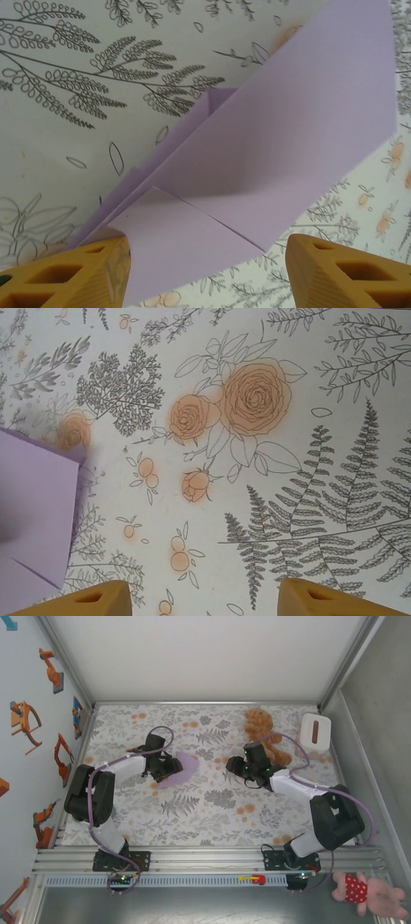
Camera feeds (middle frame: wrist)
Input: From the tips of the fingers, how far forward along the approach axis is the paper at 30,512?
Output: 16.0 centimeters
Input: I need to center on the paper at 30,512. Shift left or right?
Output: left
